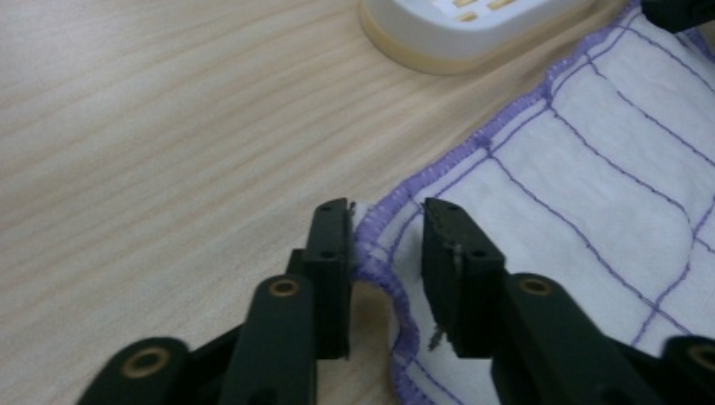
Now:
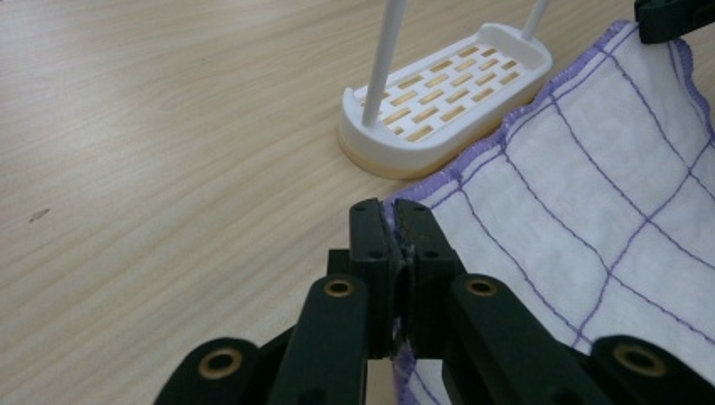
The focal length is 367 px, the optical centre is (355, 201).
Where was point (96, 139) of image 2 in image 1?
out of view
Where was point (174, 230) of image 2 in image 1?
[150, 100]
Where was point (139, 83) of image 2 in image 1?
out of view
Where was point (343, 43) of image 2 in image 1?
out of view
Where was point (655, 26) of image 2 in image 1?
moved
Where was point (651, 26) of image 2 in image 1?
moved
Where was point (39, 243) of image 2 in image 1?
out of view
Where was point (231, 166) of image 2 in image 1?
[226, 33]
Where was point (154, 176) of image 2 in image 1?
[125, 33]
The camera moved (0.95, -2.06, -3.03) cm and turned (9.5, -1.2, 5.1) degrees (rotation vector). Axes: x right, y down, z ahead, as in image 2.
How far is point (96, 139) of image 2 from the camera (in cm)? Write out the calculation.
In image 1: out of view, so can't triangulate
Depth by eye ≈ 19.1 cm
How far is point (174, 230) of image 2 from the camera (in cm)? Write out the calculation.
In image 1: (150, 100)
Lens distortion: small
Without the rotation = (150, 100) rotated by (-9.5, 1.2, -5.1) degrees = (160, 181)
Disparity in y = 181 - 230 = -49 px
Pixels from centre = 181 - 201 = -20 px
Depth = (focal length × move down - pixels from centre × move ahead) / disparity = (367 × (-2.06) - (-20) × (-3.03)) / (-49) = (-756.02 - 60.6) / (-49) = -816.62 / (-49) = 16.7 cm
